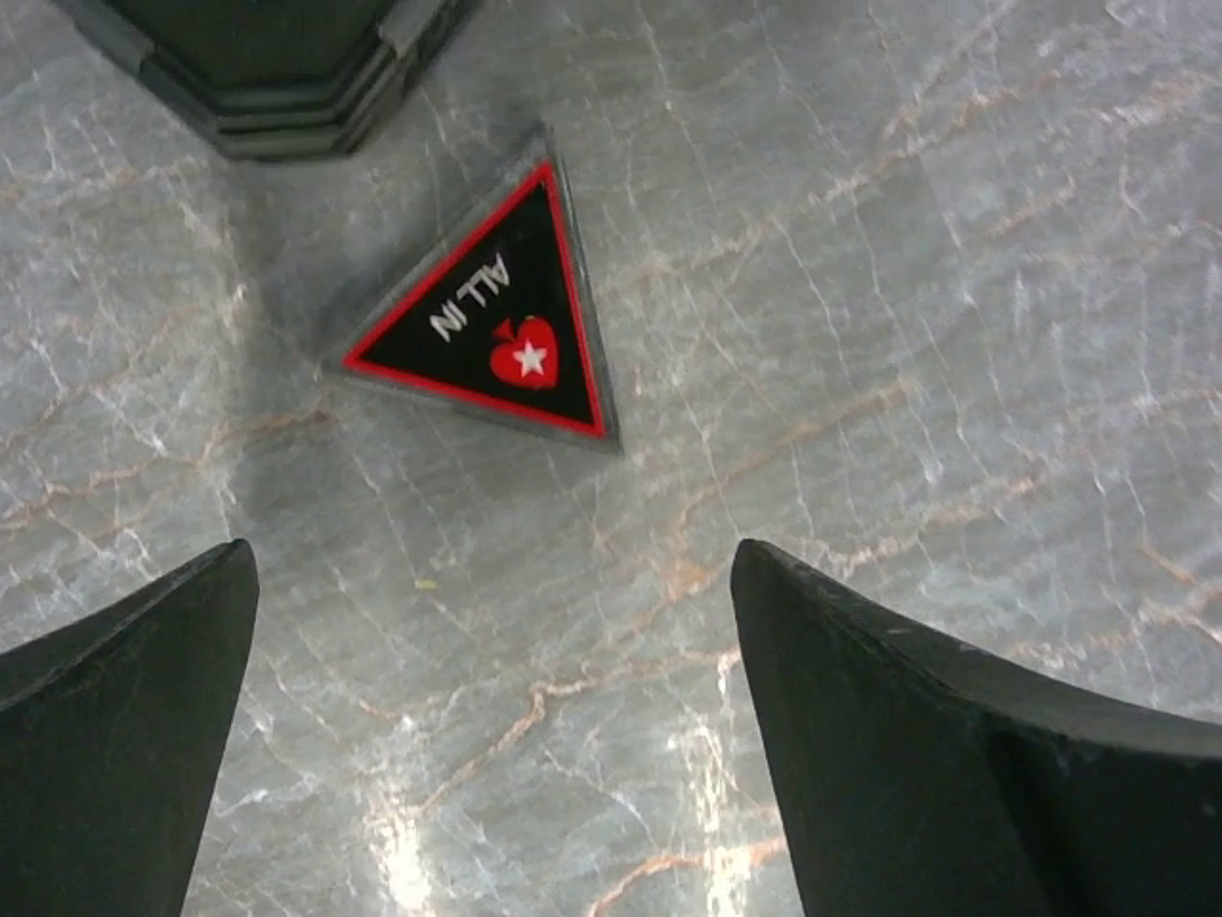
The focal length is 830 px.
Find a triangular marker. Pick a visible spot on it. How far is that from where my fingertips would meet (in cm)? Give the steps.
Where the fingertips would meet: pixel (492, 564), depth ≈ 14.9 cm
Triangular marker: pixel (476, 342), depth ≈ 17.3 cm
Ahead = object depth − fingertip depth = 17.3 − 14.9 = 2.4 cm
Right of the fingertips ≈ -0.4 cm
Down from the fingertips ≈ -4.3 cm
Total distance = √(ahead² + right² + down²) = √(2.4² + (-0.4)² + (-4.3)²) = 4.9 cm
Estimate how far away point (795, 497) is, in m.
0.20
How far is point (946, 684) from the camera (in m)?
0.09
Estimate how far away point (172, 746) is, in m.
0.11
